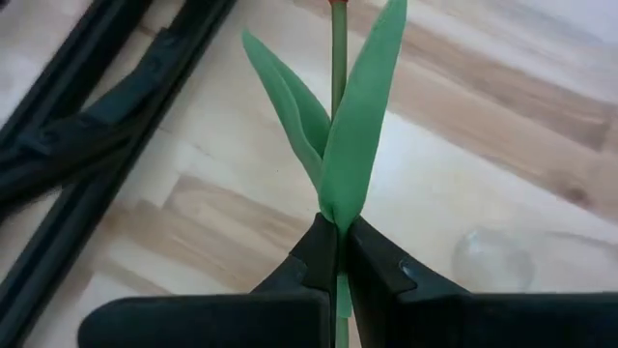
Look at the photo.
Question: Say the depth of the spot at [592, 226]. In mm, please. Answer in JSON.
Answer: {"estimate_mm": 222}

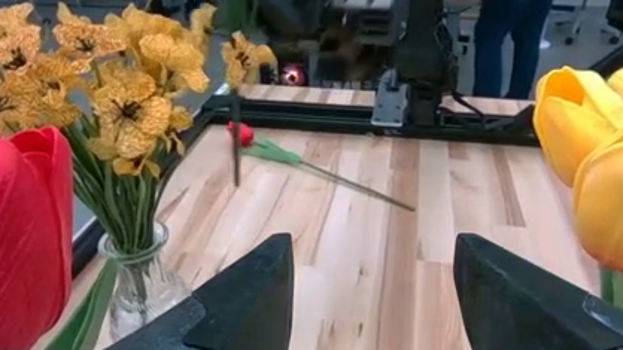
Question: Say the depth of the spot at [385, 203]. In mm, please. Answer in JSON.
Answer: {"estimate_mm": 630}

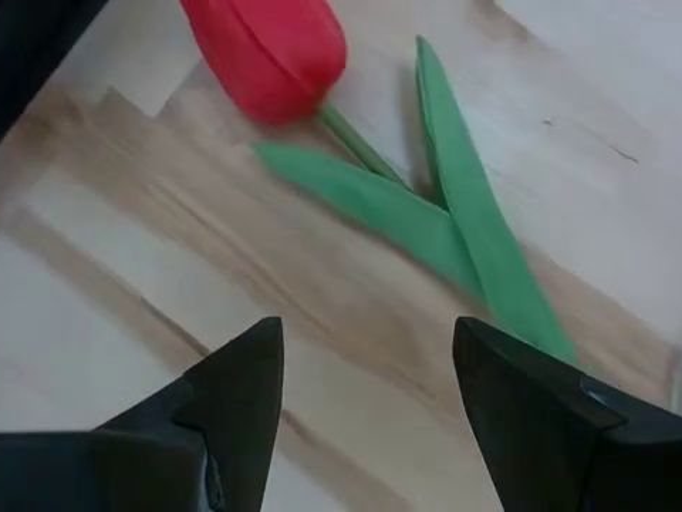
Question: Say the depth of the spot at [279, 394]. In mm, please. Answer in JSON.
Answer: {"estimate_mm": 96}

